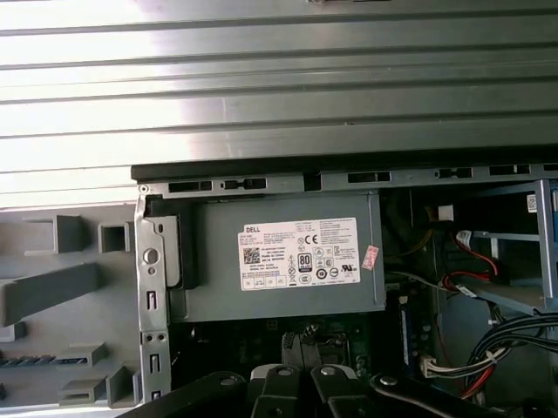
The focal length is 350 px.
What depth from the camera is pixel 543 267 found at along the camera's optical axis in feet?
0.738

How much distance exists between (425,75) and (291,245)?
0.947 feet

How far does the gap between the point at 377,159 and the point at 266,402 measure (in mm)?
166

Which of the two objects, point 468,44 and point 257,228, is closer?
point 257,228

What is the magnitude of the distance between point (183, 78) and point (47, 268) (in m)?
0.254

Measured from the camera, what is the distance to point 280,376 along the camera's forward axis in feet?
0.328

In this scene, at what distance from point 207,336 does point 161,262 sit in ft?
0.592

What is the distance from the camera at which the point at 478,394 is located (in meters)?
0.317

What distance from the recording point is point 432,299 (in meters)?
0.368

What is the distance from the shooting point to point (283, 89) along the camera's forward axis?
385 mm

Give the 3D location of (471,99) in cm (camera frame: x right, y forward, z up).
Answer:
(21.9, 38.7, 12.9)

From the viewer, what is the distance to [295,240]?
0.734ft

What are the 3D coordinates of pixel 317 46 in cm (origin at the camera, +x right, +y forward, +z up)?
(4.5, 38.7, 18.8)

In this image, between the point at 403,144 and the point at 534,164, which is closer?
the point at 534,164

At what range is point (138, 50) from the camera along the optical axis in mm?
383

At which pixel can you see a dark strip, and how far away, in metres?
(35, 359), 0.360 metres

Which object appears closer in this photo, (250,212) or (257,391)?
(257,391)

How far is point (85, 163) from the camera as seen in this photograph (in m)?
0.379
